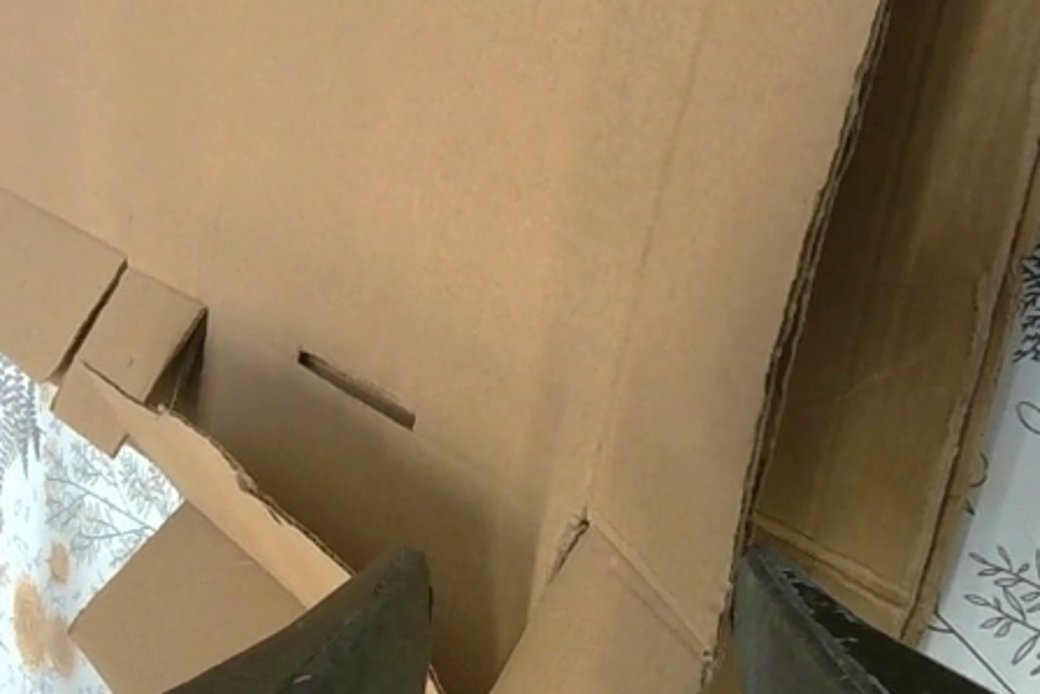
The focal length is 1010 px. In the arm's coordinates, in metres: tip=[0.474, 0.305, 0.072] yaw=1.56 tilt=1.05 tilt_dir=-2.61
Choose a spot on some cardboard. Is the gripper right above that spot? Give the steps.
Cardboard: at (490, 121)
Where the gripper would land: (689, 544)
Offset right in the image ≈ -0.067 m
Offset up in the image ≈ 0.087 m
Image right, in the arm's axes = (cos(yaw), sin(yaw)) = (cos(1.56), sin(1.56)) = (0.011, 1.000)
Image up, in the arm's axes = (-sin(yaw), cos(yaw)) = (-1.000, 0.011)
Move = offset right × image right + offset up × image up = -0.067 × (0.011, 1.000) + 0.087 × (-1.000, 0.011) = (-0.088, -0.066) m
Goal = tip + move = (0.474, 0.305) + (-0.088, -0.066) = (0.386, 0.239) m
Length of the move = √((-0.088)² + (-0.066)²) = 0.110 m
Lined up (within 0.02 m)? 0.110 ≥ 0.02, so no
